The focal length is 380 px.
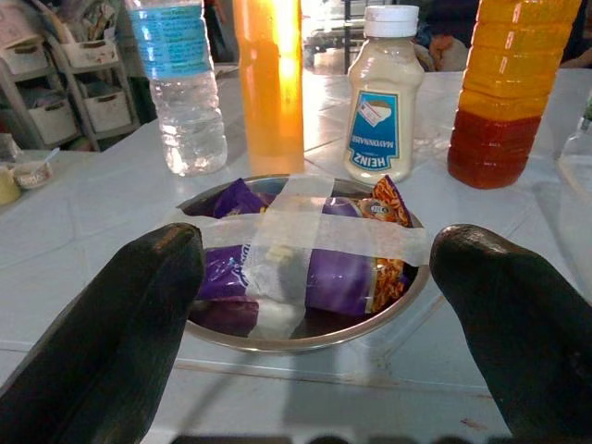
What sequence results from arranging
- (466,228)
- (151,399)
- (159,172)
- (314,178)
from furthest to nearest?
(159,172)
(314,178)
(466,228)
(151,399)

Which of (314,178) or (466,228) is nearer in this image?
(466,228)

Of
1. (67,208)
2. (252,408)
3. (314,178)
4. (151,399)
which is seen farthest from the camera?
(67,208)

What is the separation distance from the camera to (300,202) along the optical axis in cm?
24.3

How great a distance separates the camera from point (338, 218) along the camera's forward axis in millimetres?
222

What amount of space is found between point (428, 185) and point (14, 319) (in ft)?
1.055

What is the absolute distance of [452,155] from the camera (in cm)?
34.0

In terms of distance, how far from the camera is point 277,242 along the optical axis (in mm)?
206

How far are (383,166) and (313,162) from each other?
0.099 meters

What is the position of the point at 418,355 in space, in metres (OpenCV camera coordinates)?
(0.060, 0.067, 0.186)

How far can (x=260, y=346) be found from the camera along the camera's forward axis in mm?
156

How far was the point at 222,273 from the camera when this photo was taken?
0.199 metres

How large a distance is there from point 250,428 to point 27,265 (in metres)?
0.212

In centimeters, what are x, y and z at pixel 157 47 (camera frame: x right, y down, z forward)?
(-11.6, -14.4, 31.2)

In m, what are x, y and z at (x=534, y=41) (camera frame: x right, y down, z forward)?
(0.167, -0.126, 0.264)

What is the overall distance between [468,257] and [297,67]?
0.264 metres

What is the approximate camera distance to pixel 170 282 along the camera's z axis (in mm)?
78

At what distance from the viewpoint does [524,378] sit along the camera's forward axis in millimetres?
66

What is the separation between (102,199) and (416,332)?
0.991 ft

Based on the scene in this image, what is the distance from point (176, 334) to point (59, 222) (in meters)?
0.294

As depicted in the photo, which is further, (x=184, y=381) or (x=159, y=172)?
(x=159, y=172)

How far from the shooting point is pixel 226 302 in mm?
208

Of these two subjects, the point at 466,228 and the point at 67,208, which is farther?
the point at 67,208
